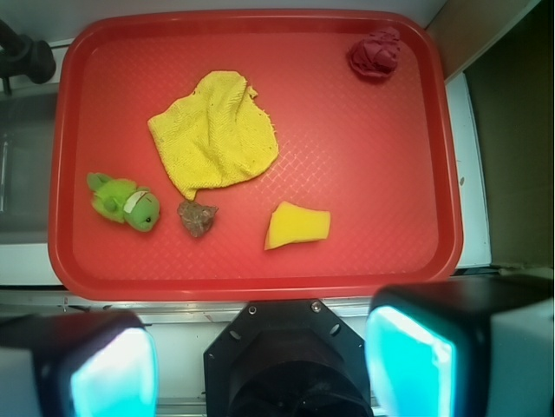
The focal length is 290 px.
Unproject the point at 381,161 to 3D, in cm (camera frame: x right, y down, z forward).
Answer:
(12.0, -5.2, 28.8)

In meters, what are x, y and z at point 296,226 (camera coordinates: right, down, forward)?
(0.030, 0.013, 0.266)

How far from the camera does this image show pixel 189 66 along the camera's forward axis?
0.964ft

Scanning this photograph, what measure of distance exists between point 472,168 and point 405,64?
0.13 m

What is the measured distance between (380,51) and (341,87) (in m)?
0.05

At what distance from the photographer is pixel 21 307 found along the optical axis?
28.0cm

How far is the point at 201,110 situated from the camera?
282 millimetres

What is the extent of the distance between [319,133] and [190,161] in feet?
0.43

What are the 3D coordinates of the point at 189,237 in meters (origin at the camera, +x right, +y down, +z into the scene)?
(-0.072, 0.024, 0.277)

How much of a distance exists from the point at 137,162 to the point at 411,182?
0.913 ft

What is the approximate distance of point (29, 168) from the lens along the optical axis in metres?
0.30

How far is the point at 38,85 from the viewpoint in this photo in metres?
0.30

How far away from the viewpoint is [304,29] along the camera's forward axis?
29.7cm

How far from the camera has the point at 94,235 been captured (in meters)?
0.28

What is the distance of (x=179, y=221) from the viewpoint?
0.28 metres

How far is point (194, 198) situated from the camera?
28.0 centimetres

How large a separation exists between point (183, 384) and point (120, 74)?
0.32 m

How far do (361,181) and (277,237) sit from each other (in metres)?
0.10
